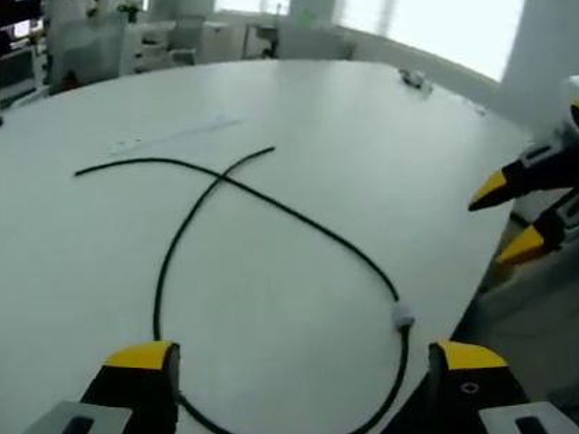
### How far away from the viewer does pixel [506, 35] sit? (in centimeters)
about 143.5cm

### Compute the depth of pixel [471, 310] in camera coordinates. (in centimeters)
about 32.1cm

### How far away does pixel [66, 245] sit from the point where this was shot? (in centimeters)
about 30.3cm

### I need to know which is nearer the camera, pixel [250, 388] or pixel [502, 81].
pixel [250, 388]

### When you look at this picture and think about how far things are from the camera, which would you say is nearer, pixel [95, 385] or pixel [316, 19]?
pixel [95, 385]

